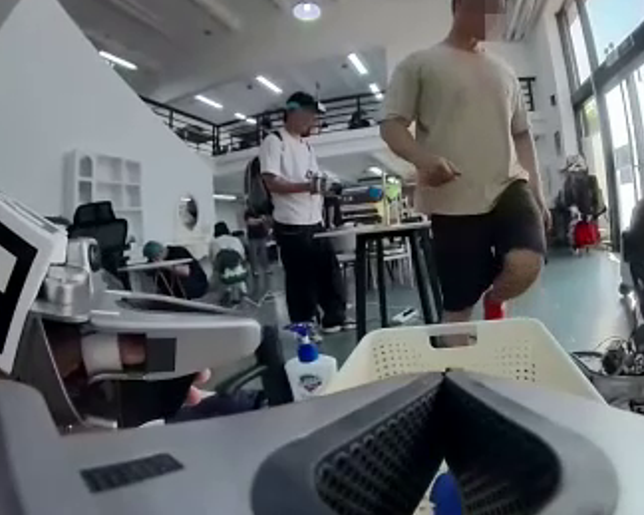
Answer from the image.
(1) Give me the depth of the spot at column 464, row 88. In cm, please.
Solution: Roughly 79 cm
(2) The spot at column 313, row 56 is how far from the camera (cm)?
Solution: Roughly 613 cm
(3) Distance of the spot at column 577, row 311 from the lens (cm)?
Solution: Roughly 155 cm
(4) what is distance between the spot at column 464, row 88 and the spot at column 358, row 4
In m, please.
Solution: Roughly 6.82 m
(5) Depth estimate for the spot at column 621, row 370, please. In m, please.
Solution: Roughly 0.68 m
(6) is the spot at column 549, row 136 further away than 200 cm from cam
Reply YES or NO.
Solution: YES
